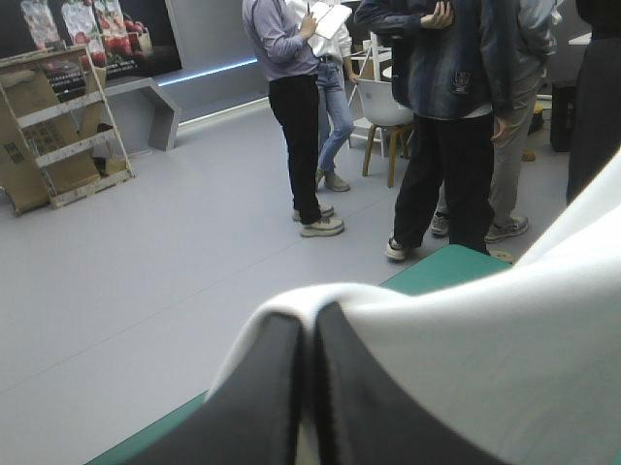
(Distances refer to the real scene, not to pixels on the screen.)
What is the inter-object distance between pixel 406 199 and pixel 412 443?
7.169 ft

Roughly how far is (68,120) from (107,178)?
21.21 inches

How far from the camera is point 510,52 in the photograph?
162.4 cm

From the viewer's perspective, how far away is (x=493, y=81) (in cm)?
166.3

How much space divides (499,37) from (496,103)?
22.6 centimetres

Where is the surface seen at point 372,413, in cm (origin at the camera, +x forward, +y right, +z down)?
(7.1, 1.0, 3.0)

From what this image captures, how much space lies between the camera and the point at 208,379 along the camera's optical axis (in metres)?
1.799

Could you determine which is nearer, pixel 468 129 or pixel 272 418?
pixel 272 418

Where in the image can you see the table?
(442,266)

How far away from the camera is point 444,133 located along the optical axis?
72.22 inches

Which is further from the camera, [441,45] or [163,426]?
[441,45]

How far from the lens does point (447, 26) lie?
1638 mm

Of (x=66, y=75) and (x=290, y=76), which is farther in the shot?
(x=66, y=75)

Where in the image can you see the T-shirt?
(485, 357)

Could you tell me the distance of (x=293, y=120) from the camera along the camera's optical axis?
249.2 cm

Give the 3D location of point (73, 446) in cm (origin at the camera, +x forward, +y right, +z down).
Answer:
(161.0, -77.4, 79.2)

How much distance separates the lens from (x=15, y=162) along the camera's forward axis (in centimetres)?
326.4

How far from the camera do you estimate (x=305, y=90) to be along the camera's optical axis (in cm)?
244.3

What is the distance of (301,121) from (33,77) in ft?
6.252
